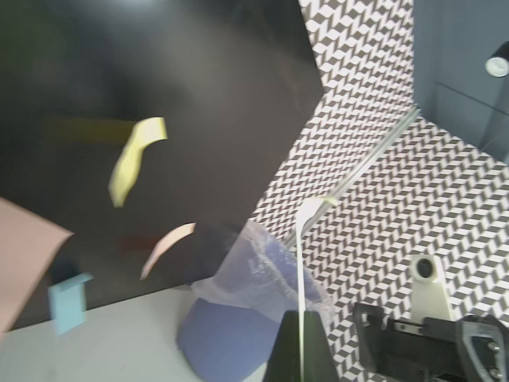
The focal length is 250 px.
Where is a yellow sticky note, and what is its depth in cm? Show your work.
Location: (148, 130)
Endpoints: (110, 194), (160, 117)
Size in pixels = √((160 - 110)² + (194 - 117)²) = 92 px
Physical size ≈ 7.0 cm
Distance = focal length × physical size / size in pixels = 250 × 7.0 / 92 = 19.0 cm
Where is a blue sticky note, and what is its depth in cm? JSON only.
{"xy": [67, 295], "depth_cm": 20.1}
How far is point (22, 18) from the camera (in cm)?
11.2
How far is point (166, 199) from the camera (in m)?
0.252
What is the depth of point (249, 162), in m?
0.354
